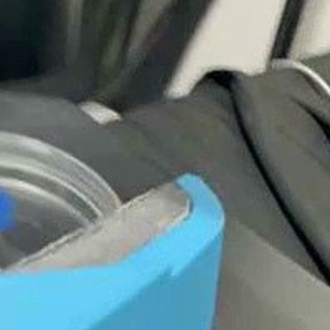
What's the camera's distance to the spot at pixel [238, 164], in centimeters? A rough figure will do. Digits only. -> 74
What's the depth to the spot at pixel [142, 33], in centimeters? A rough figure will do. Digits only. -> 140
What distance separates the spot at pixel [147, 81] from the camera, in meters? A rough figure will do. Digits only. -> 1.47
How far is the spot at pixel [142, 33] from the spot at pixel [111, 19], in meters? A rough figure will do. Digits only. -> 0.12
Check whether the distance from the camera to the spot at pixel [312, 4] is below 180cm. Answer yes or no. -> yes
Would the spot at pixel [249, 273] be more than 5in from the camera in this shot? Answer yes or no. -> yes
